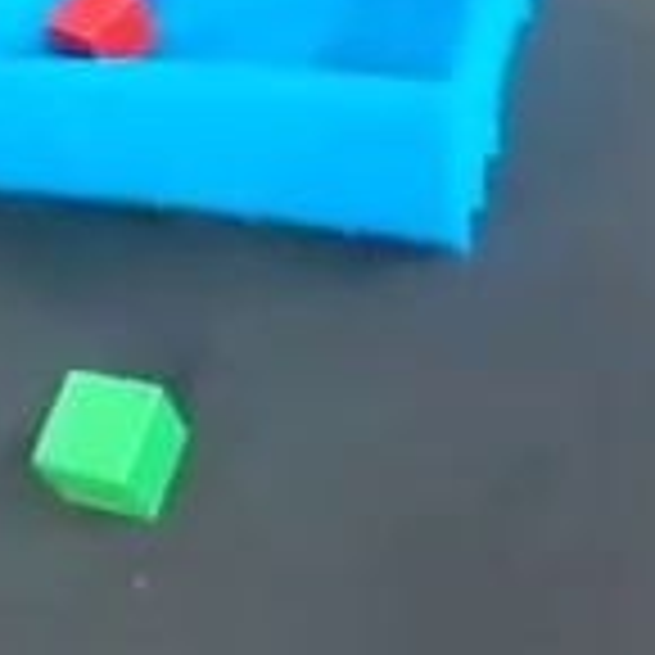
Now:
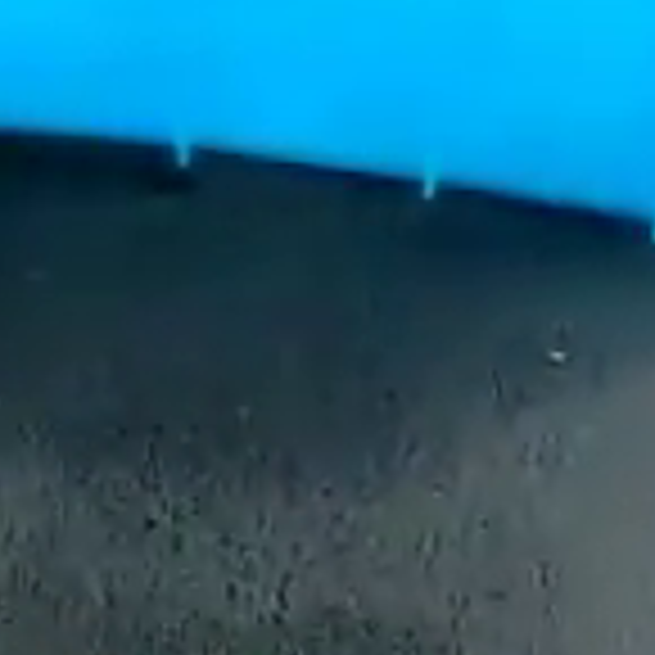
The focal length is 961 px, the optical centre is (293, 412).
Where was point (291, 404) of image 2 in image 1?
[187, 302]
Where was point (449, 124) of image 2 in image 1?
[249, 191]
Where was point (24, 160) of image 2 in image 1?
[108, 214]
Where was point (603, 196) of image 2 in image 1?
[326, 222]
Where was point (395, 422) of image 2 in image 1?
[225, 309]
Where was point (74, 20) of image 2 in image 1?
[112, 152]
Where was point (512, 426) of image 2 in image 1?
[272, 312]
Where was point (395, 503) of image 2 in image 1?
[217, 338]
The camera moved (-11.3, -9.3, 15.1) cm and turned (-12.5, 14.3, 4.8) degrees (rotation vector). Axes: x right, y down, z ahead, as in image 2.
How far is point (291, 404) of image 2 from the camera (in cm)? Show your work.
In image 1: (187, 302)
Lens distortion: small
Corrected for the turn = (187, 302) rotated by (12.5, -14.3, -4.8) degrees = (-101, 86)
Parallax in x = -101 − 291 = -392 px
Pixels from centre = -101 − 293 = -394 px
Depth = (focal length × move right − pixels from centre × move ahead) ÷ parallax = (961 × (-11.3) − (-394) × 15.1) ÷ (-392) = (-10859.3 − (-5949.4)) ÷ (-392) = -4909.9 ÷ (-392) = 12.5 cm
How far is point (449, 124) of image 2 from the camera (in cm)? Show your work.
In image 1: (249, 191)
Lens distortion: too large to triangulate
Depth by eye ≈ 11.5 cm
